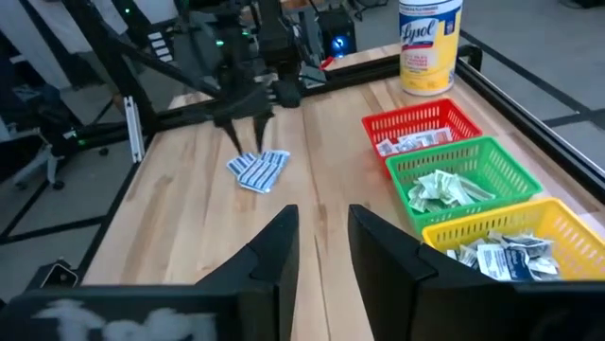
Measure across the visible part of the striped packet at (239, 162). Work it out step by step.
True size ≈ 5.3 cm
Edge pixels: (231, 171), (250, 152)
Size in pixels = √((250 − 231)² + (171 − 152)²) = 27 px
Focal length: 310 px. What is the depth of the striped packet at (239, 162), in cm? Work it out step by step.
Distance from the camera = focal length × true size ÷ size in pixels = 310 × 5.3 ÷ 27 = 60.9 cm
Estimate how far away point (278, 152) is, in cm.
59.5
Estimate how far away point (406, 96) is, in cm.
65.0
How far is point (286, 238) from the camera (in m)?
0.080
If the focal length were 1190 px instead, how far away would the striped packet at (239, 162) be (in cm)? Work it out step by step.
Distance from the camera = focal length × true size ÷ size in pixels = 1190 × 5.3 ÷ 27 = 233.6 cm
